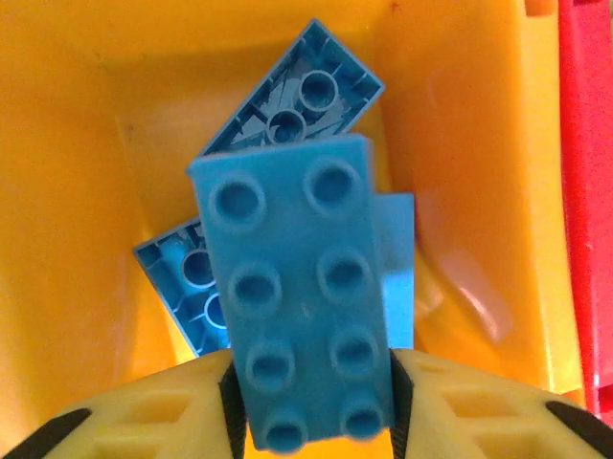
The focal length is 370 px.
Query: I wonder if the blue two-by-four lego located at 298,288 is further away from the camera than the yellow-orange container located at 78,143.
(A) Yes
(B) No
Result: (B)
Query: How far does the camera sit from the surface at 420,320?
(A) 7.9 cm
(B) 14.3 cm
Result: (B)
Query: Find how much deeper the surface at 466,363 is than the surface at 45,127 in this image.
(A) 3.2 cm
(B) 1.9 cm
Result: (A)
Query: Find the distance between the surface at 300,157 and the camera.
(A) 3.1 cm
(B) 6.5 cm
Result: (B)
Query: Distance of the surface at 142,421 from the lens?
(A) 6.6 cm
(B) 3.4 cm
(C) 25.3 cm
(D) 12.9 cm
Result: (A)
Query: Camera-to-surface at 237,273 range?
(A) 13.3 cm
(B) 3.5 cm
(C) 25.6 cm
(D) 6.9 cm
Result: (D)
